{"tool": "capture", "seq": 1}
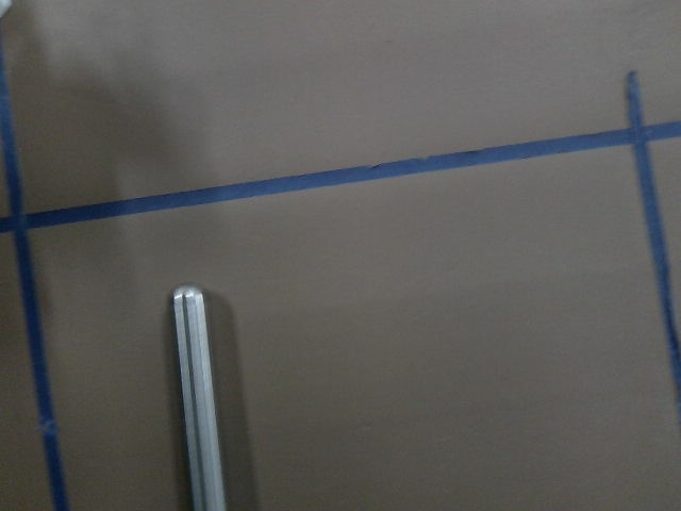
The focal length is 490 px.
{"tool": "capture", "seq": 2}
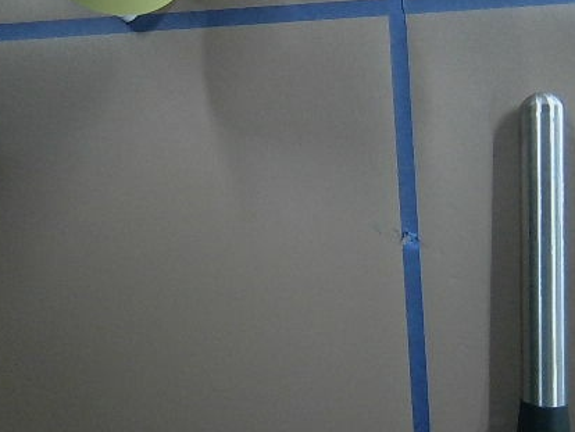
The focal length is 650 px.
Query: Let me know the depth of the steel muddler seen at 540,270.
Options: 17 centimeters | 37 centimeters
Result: 37 centimeters
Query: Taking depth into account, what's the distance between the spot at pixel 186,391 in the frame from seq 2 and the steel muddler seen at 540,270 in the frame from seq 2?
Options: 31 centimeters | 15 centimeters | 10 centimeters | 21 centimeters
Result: 21 centimeters
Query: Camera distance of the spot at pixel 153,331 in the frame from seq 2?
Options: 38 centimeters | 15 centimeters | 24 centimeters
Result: 38 centimeters
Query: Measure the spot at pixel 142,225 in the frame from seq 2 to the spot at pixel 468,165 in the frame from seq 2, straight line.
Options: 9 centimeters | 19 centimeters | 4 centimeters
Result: 19 centimeters
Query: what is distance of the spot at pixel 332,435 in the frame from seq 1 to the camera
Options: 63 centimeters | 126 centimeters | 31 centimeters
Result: 31 centimeters
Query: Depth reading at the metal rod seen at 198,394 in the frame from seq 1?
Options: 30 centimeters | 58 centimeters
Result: 30 centimeters
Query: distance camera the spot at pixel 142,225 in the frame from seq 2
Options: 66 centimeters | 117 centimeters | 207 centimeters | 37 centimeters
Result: 37 centimeters
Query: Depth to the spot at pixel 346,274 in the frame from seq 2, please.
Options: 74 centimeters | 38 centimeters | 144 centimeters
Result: 38 centimeters
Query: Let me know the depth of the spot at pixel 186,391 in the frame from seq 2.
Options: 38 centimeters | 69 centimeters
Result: 38 centimeters
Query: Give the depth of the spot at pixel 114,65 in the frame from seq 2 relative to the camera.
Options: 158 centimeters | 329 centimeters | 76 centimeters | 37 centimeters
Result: 37 centimeters
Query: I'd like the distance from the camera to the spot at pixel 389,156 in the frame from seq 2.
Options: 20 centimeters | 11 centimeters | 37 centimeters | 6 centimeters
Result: 37 centimeters
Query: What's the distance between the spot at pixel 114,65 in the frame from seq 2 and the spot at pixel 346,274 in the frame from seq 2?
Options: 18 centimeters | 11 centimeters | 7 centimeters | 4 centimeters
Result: 18 centimeters
